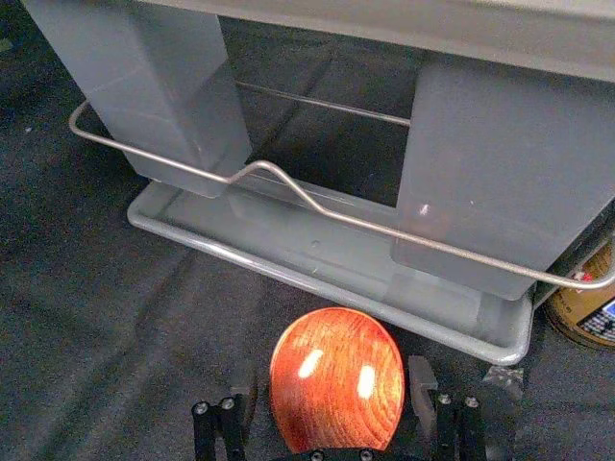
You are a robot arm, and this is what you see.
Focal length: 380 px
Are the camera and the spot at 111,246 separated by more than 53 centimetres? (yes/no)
no

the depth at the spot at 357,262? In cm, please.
The depth is 21.7 centimetres.

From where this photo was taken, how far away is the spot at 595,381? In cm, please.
Approximately 18.9 centimetres.

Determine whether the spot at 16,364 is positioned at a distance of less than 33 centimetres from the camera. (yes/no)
yes

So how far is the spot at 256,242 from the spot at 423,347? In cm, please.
11.1 centimetres

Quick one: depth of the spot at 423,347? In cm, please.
I'd estimate 20.2 centimetres.

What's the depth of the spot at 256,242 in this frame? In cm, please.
It's roughly 22.7 centimetres from the lens.

